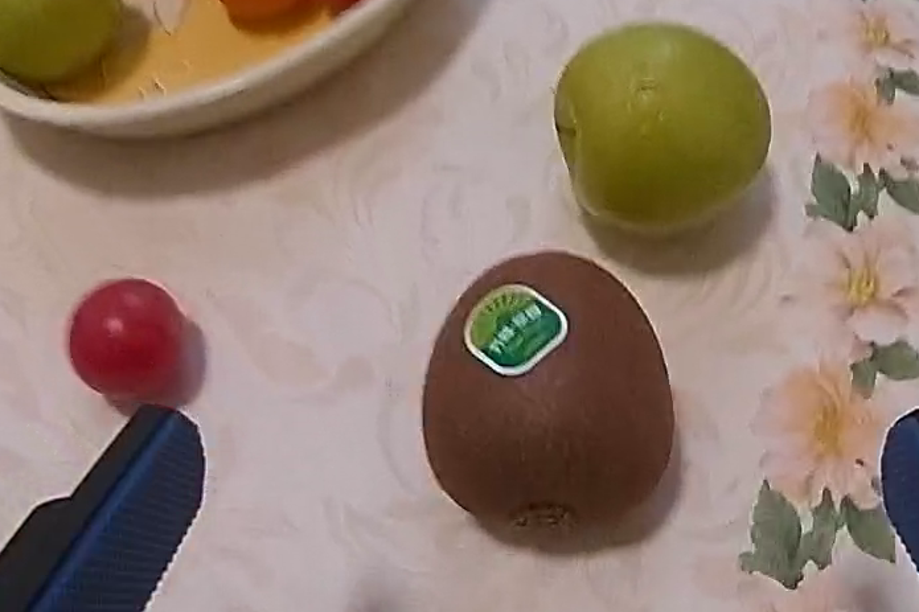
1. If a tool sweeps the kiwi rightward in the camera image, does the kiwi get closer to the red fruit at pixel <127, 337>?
no
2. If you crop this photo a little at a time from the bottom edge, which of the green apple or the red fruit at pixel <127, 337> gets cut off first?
the red fruit
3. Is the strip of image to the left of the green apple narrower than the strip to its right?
no
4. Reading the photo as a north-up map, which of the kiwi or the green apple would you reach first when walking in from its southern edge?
the kiwi
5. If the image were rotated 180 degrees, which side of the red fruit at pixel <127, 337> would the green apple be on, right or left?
left
